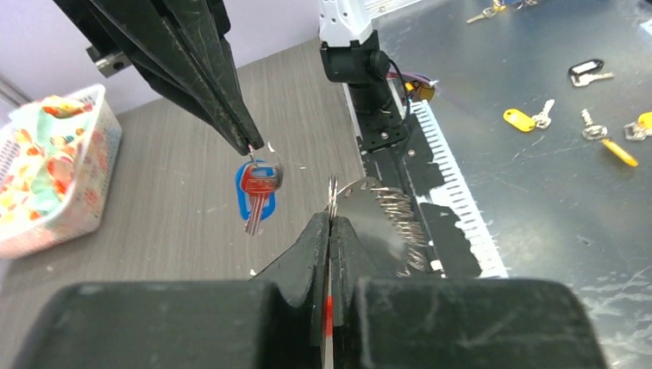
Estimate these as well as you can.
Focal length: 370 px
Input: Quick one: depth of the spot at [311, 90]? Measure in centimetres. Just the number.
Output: 72.1
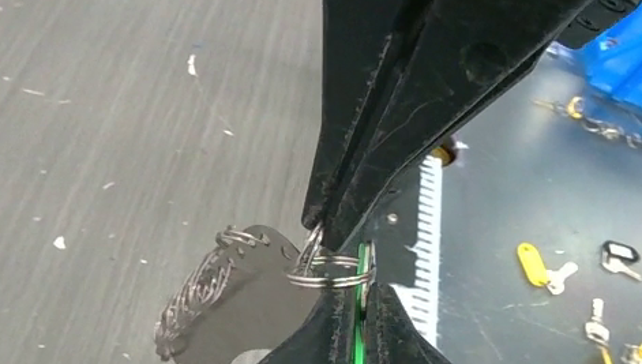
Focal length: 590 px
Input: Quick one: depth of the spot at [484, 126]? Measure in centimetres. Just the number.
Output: 70.2
